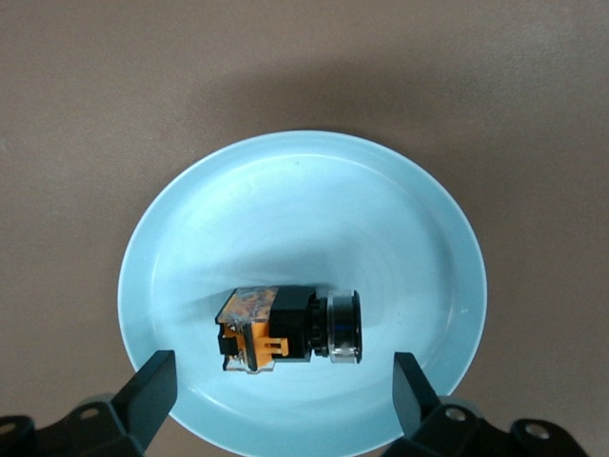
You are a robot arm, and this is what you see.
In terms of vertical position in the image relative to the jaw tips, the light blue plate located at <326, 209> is further up.
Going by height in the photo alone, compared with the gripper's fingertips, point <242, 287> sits higher.
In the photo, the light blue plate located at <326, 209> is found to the right of the gripper.
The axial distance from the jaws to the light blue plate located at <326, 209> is 2.7 cm.
